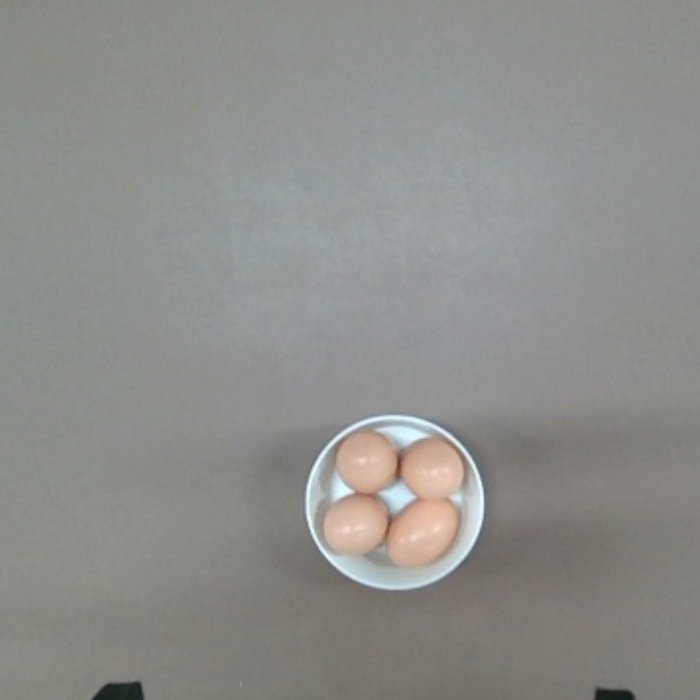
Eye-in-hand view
Straight-line distance, the white bowl seen at (x=370, y=571) to the egg seen at (x=423, y=531): 51 mm.
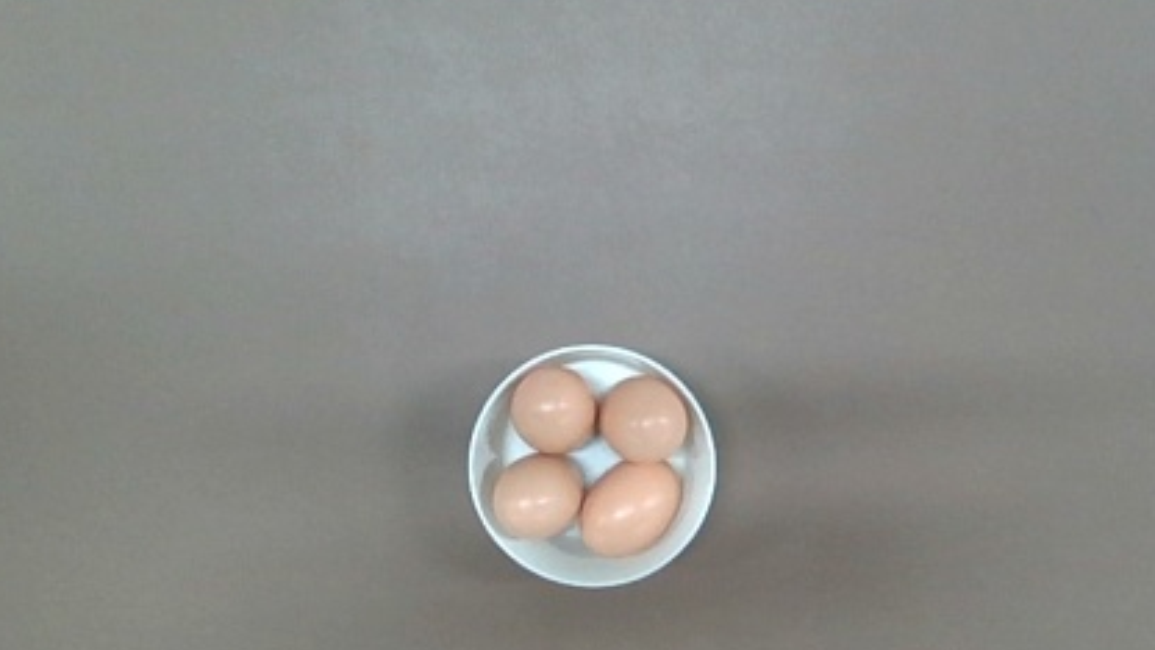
Straight-line distance, the white bowl seen at (x=562, y=559) to the egg seen at (x=631, y=504): 50 mm.
